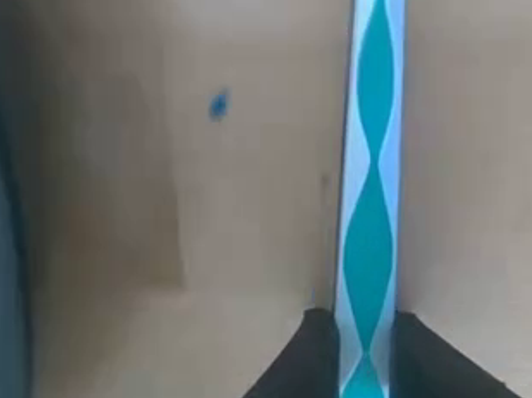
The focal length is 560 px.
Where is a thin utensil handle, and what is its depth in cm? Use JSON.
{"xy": [371, 240], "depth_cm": 10.4}
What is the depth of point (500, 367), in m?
0.12
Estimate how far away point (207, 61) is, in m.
0.10
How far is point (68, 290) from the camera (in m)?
0.12
